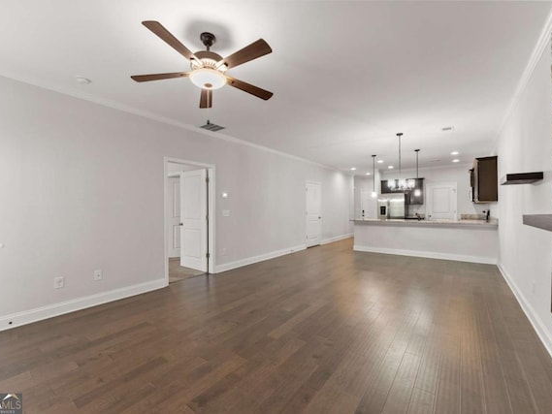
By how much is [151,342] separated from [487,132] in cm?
678

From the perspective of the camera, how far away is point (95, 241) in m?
3.53

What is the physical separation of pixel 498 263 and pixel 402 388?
5600 mm

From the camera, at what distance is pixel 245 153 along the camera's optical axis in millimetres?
5986

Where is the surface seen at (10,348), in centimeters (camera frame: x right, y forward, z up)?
(-258, 245, -137)

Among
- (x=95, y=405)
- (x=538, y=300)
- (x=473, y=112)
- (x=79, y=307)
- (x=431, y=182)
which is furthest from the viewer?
(x=431, y=182)

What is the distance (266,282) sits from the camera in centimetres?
461

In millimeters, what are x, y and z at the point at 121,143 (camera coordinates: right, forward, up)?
(-2312, 3819, 957)

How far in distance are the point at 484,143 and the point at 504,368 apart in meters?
5.86

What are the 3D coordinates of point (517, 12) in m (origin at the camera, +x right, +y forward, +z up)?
(1.89, 2.07, 1.53)

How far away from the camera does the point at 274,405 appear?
1.76 meters

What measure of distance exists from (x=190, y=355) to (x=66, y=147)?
300 centimetres

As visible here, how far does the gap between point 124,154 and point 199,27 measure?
2.44 metres

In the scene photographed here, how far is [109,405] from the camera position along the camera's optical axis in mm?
1746

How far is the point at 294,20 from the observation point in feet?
6.97

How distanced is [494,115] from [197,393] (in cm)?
567

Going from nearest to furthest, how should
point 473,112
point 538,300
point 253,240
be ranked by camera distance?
point 538,300
point 473,112
point 253,240

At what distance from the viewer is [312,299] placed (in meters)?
3.79

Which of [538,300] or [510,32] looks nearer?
[510,32]

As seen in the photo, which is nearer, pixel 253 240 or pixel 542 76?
pixel 542 76

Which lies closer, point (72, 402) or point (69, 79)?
point (72, 402)

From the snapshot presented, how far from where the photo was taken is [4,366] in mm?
2190

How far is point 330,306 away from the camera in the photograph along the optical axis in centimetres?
349
